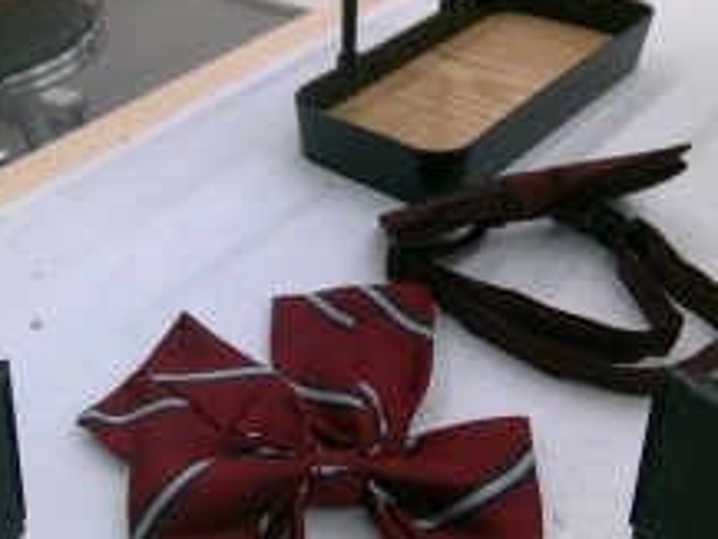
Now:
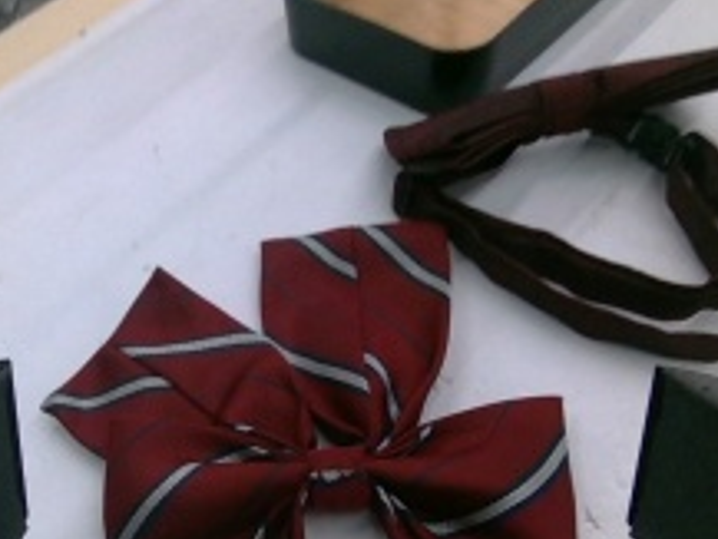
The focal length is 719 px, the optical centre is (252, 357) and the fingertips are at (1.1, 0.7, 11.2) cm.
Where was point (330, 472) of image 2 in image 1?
[327, 467]
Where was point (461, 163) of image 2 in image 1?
[441, 233]
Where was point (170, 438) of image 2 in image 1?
[187, 441]
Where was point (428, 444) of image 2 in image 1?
[413, 451]
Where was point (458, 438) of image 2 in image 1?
[439, 446]
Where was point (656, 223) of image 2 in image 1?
[609, 290]
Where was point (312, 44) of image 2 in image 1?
[320, 151]
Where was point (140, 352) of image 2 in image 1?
[165, 378]
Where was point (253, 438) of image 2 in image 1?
[260, 441]
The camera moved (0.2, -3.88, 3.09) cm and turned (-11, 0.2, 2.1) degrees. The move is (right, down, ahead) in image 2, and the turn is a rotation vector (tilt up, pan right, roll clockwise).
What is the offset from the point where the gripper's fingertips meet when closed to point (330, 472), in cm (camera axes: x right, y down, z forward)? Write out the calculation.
In image 1: (327, 467)
Lens distortion: small
With the camera's turn undone = (327, 467) rotated by (11, -0.2, -2.1) degrees = (325, 325)
Shift in y = 325 − 472 = -147 px
Pixels from centre = 325 − 357 = -32 px
Depth = (focal length × move down − pixels from centre × move ahead) / shift = (719 × (-3.88) − (-32) × 3.09) / (-147) = (-2789.72 − (-98.88)) / (-147) = -2690.84 / (-147) = 18.3 cm
Right of the camera = (x − centre x) × depth / focal length = (330 − 252) × 18.3 / 719 = 2.0 cm
Down from the camera = (y − centre y) × depth / focal length = (472 − 357) × 18.3 / 719 = 2.9 cm
Offset = (right, down, depth) − fingertips = (2.0, 2.9, 18.3) − (1.1, 0.7, 11.2) = (0.9, 2.2, 7.1) cm
Between the fingers? no
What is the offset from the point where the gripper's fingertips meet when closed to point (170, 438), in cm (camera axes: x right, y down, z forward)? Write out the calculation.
In image 1: (187, 441)
Lens distortion: small
With the camera's turn undone = (187, 441) rotated by (11, -0.2, -2.1) degrees = (185, 305)
Shift in y = 305 − 438 = -133 px
Pixels from centre = 305 − 357 = -52 px
Depth = (focal length × move down − pixels from centre × move ahead) / shift = (719 × (-3.88) − (-52) × 3.09) / (-133) = (-2789.72 − (-160.68)) / (-133) = -2629.04 / (-133) = 19.8 cm
Right of the camera = (x − centre x) × depth / focal length = (170 − 252) × 19.8 / 719 = -2.3 cm
Down from the camera = (y − centre y) × depth / focal length = (438 − 357) × 19.8 / 719 = 2.2 cm
Offset = (right, down, depth) − fingertips = (-2.3, 2.2, 19.8) − (1.1, 0.7, 11.2) = (-3.4, 1.5, 8.6) cm
Between the fingers? no
